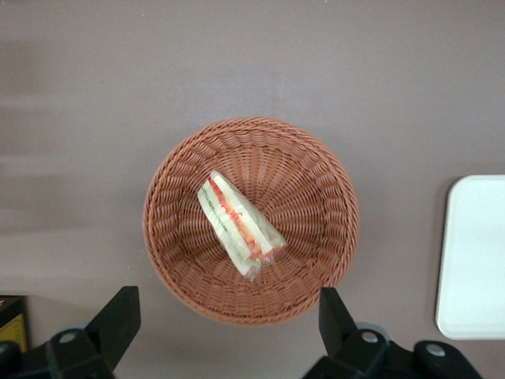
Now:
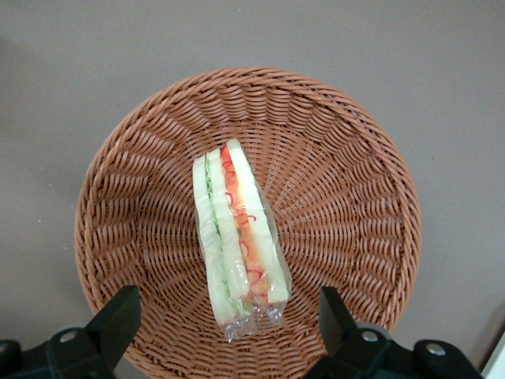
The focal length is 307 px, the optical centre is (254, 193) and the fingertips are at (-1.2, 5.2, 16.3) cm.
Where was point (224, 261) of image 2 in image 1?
[234, 243]
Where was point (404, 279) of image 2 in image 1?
[349, 237]
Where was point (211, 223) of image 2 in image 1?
[220, 226]
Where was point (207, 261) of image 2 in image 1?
[226, 247]
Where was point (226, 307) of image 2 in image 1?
[244, 265]
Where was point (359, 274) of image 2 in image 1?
[327, 237]
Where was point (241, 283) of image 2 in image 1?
[245, 250]
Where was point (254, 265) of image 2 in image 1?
[249, 239]
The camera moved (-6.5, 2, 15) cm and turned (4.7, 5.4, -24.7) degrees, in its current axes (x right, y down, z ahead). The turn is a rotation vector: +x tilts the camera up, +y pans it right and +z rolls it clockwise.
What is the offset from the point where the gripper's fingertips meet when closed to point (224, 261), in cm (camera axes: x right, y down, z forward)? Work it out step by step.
Match in image 1: (234, 243)
Lens distortion: small
Corrected for the turn = (234, 243) rotated by (-4.7, -5.4, 24.7) degrees = (180, 250)
Shift in x = 180 - 224 = -44 px
Pixels from centre = 180 - 254 = -74 px
Depth = (focal length * move right - pixels from centre * move ahead) / shift = (307 * (-6.5) - (-74) * 15) / (-44) = (-1995.5 - (-1110)) / (-44) = -885.5 / (-44) = 20.1 cm
Right of the camera = (x - centre x) * depth / focal length = (224 - 254) * 20.1 / 307 = -2.0 cm
Down from the camera = (y - centre y) * depth / focal length = (261 - 193) * 20.1 / 307 = 4.5 cm
From the fingertips = (right, down, depth) - fingertips = (-2.0, 4.5, 20.1) - (-1.2, 5.2, 16.3) = (-0.8, -0.7, 3.8) cm
Between the fingers? no
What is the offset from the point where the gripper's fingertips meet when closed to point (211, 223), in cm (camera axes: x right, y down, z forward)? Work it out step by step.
Match in image 1: (220, 226)
Lens distortion: small
Corrected for the turn = (220, 226) rotated by (-4.7, -5.4, 24.7) degrees = (174, 228)
Shift in x = 174 - 211 = -37 px
Pixels from centre = 174 - 254 = -80 px
Depth = (focal length * move right - pixels from centre * move ahead) / shift = (307 * (-6.5) - (-80) * 15) / (-37) = (-1995.5 - (-1200)) / (-37) = -795.5 / (-37) = 21.5 cm
Right of the camera = (x - centre x) * depth / focal length = (211 - 254) * 21.5 / 307 = -3.0 cm
Down from the camera = (y - centre y) * depth / focal length = (223 - 193) * 21.5 / 307 = 2.1 cm
From the fingertips = (right, down, depth) - fingertips = (-3.0, 2.1, 21.5) - (-1.2, 5.2, 16.3) = (-1.8, -3.1, 5.2) cm
Between the fingers? no
